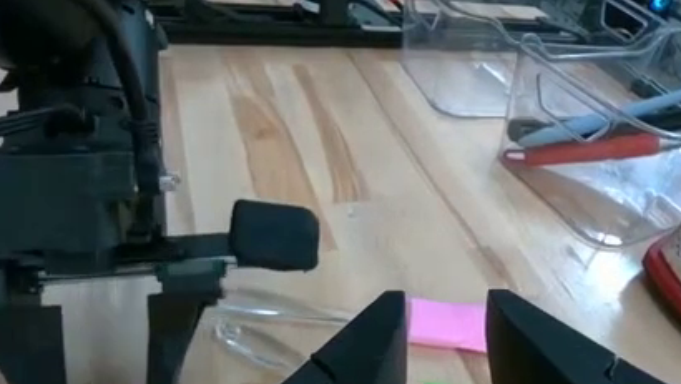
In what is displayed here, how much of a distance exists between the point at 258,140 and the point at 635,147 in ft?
1.045

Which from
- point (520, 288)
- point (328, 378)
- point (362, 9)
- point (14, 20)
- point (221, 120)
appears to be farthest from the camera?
point (362, 9)

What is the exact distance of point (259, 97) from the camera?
0.525 meters

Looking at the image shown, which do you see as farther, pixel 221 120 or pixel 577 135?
pixel 221 120

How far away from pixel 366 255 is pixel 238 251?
0.479 feet

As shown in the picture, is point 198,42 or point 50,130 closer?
point 50,130

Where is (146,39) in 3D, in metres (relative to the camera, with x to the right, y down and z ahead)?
(-0.084, -0.067, 0.256)

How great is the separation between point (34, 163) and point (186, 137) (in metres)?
0.271

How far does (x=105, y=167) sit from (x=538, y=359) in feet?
0.528

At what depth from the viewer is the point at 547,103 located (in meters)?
0.442

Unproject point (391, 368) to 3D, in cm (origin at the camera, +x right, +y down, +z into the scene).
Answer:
(0.7, 2.5, 7.6)

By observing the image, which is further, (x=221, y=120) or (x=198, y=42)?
(x=198, y=42)

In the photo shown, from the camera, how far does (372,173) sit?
444 millimetres

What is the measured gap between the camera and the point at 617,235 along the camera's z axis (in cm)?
41.1

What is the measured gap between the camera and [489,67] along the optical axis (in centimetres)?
61.5

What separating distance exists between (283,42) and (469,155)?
10.26 inches

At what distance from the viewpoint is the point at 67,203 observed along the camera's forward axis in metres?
0.190

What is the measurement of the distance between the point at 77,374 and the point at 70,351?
0.016 metres

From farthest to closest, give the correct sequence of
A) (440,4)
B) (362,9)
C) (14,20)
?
(362,9) → (440,4) → (14,20)

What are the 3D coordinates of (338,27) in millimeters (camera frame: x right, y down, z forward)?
(0, -187, 638)

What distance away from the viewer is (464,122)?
536mm

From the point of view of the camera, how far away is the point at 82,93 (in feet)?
0.697

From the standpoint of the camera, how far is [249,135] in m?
0.469
